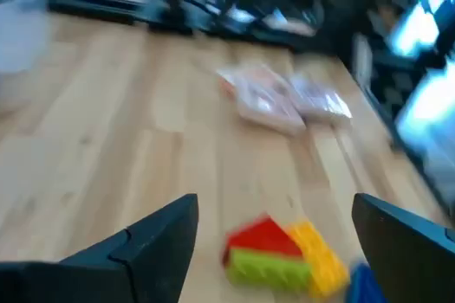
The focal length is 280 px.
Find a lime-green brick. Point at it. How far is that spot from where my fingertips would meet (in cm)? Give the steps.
Where the fingertips would meet: pixel (280, 207), depth ≈ 11.0 cm
Lime-green brick: pixel (256, 267), depth ≈ 21.4 cm
Forward = object depth - fingertip depth = 21.4 - 11.0 = 10.4 cm
Right of the fingertips ≈ -0.9 cm
Down from the fingertips ≈ 6.5 cm
Total distance = √(forward² + right² + down²) = √(10.4² + (-0.9)² + 6.5²) = 12.3 cm
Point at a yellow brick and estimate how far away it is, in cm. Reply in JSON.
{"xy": [331, 276], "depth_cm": 22.9}
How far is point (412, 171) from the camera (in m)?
0.393
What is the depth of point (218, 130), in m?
0.364
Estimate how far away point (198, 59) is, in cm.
48.5
